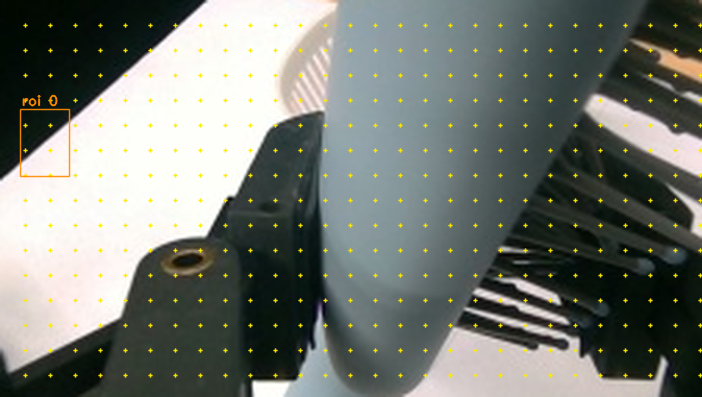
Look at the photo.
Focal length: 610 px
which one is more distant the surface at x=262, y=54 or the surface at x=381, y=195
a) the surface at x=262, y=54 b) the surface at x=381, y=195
a

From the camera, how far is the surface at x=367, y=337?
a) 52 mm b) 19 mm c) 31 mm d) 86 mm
d

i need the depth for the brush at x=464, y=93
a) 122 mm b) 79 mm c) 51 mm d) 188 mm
c

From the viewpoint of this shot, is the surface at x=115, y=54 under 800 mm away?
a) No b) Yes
a

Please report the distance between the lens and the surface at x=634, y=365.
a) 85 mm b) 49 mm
a

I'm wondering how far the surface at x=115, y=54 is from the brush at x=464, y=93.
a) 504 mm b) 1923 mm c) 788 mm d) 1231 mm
d

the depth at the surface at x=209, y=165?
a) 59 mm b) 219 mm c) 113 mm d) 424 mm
d

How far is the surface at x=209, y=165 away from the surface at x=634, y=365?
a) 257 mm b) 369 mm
b

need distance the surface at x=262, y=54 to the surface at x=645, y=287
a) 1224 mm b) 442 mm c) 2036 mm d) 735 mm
b

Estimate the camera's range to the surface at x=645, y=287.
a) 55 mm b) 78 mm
b

